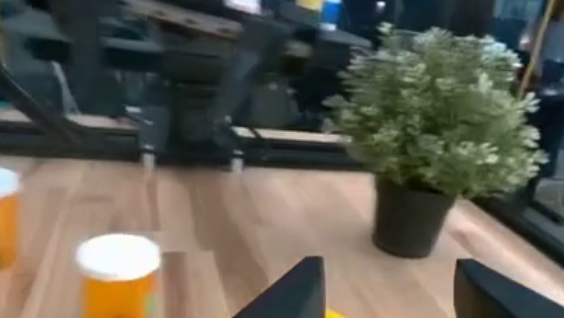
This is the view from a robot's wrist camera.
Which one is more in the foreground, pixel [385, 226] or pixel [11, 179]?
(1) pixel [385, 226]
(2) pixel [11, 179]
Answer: 2
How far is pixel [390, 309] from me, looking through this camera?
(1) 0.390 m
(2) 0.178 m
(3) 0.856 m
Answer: 1
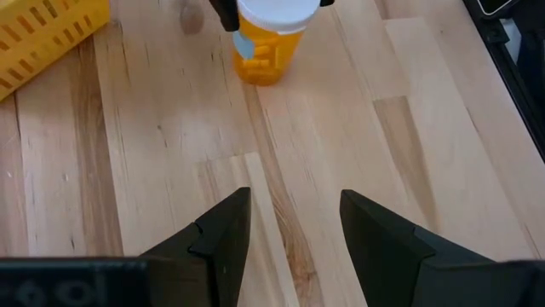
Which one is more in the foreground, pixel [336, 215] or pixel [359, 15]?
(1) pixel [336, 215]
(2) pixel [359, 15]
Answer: 1
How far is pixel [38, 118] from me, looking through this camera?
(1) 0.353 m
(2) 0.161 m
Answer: 2
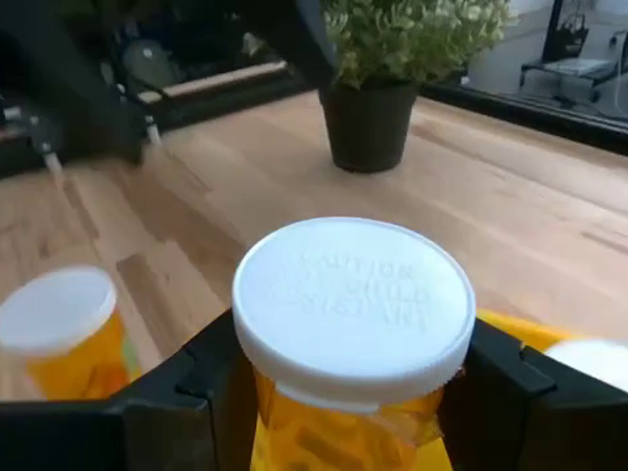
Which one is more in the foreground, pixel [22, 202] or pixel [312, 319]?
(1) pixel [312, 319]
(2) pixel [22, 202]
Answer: 1
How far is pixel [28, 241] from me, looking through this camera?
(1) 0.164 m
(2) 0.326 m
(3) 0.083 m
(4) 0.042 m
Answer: 2
